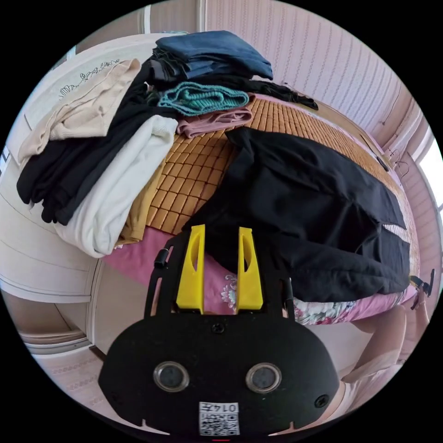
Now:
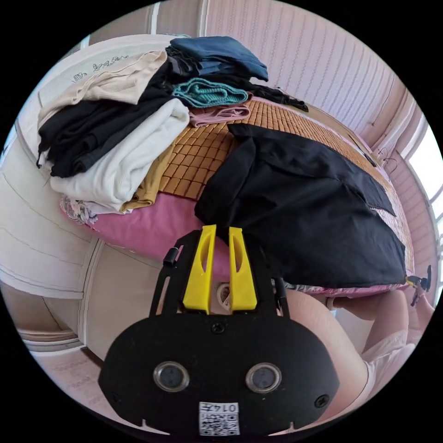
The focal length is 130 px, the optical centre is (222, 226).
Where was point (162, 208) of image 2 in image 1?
[150, 245]
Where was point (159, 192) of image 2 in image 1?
[146, 226]
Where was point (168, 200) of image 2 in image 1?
[156, 236]
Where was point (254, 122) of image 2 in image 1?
[258, 126]
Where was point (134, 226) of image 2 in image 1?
[126, 262]
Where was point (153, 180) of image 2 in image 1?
[140, 214]
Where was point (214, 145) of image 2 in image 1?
[208, 162]
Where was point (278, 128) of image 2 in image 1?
[285, 133]
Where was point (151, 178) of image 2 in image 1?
[137, 212]
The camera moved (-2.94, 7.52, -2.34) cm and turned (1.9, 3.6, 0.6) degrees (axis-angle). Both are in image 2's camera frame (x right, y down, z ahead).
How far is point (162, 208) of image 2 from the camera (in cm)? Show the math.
Same point in image 1: (150, 245)
Lens distortion: too large to triangulate
Estimated depth ≈ 22.0 cm
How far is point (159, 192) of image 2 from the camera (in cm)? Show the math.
Same point in image 1: (146, 226)
Lens distortion: too large to triangulate
Estimated depth ≈ 23.1 cm
